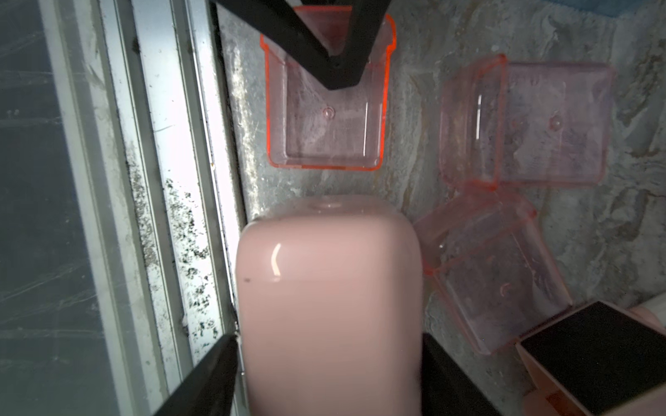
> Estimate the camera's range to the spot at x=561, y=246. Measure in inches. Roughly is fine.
The spot at x=561, y=246 lies at roughly 6 inches from the camera.
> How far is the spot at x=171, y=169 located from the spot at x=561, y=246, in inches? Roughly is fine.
The segment joining the spot at x=171, y=169 and the spot at x=561, y=246 has a length of 8 inches.
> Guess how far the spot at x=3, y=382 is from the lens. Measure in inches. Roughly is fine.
From the lens, the spot at x=3, y=382 is about 6 inches away.
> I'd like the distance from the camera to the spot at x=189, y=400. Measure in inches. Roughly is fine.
Looking through the camera, the spot at x=189, y=400 is about 3 inches away.
